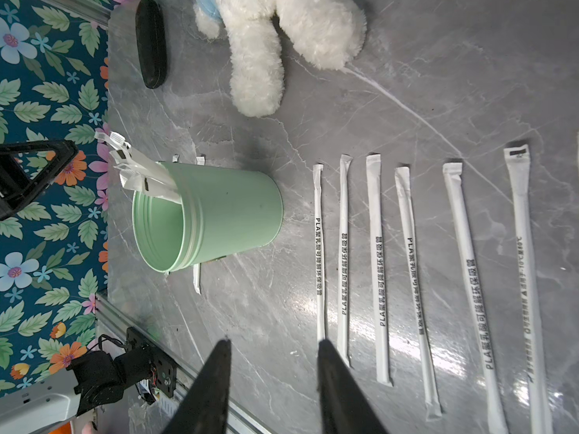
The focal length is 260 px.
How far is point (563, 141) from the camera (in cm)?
20.2
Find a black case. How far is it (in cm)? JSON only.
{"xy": [150, 42], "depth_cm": 50.5}
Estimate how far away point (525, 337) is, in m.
0.216
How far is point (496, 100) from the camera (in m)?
0.225
